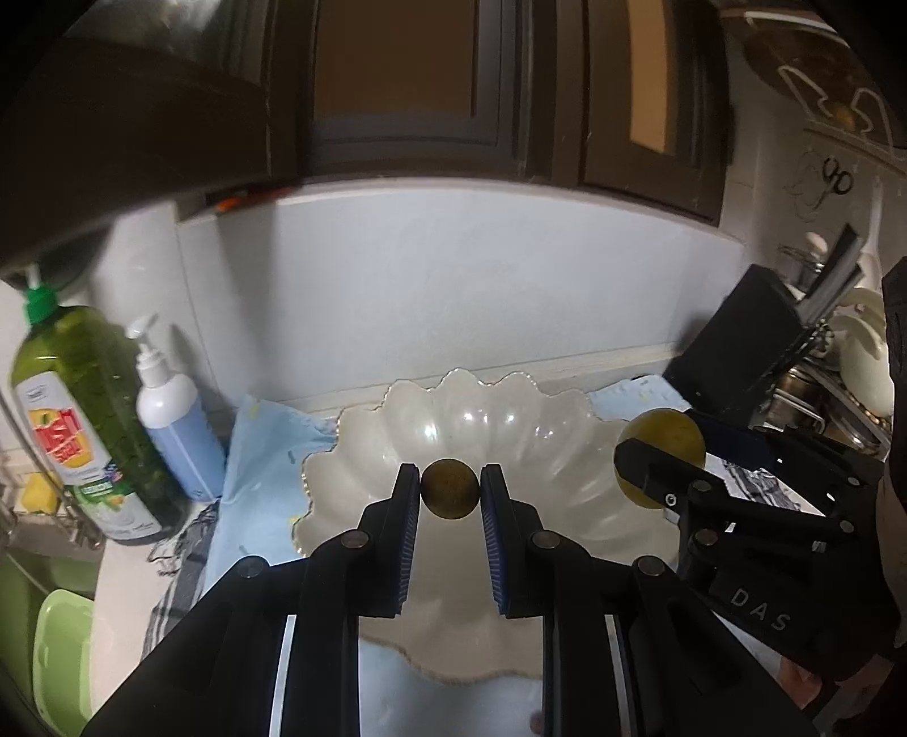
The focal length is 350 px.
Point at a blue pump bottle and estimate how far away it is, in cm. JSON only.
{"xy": [176, 431], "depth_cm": 21.7}
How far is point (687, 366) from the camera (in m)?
0.415
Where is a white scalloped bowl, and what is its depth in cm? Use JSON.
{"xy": [511, 420], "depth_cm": 34.7}
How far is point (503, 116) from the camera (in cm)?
35.1
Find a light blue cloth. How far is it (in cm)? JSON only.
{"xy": [261, 448], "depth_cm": 29.8}
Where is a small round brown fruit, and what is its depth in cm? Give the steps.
Position in the image: (451, 489)
Endpoints: (450, 458), (450, 520)
Span in the image = 520 - 458 = 62 px
Physical span: about 2.2 cm
Depth = focal length * physical span / span in the image = 350 * 2.2 / 62 = 12.4 cm
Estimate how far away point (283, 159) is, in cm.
21.0
